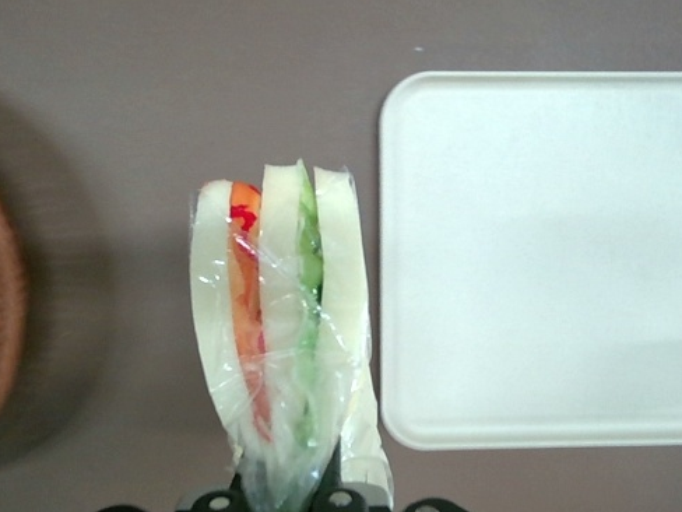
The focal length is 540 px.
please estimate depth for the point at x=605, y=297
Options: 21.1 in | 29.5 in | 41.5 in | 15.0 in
15.0 in
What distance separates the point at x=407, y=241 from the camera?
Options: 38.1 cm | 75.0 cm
38.1 cm
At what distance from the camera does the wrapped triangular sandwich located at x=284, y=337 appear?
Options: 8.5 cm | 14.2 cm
14.2 cm
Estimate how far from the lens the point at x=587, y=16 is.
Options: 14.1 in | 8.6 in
14.1 in
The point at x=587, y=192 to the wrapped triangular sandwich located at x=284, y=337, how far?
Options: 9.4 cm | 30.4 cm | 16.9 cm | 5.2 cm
30.4 cm
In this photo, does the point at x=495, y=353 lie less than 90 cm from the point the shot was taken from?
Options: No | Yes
Yes
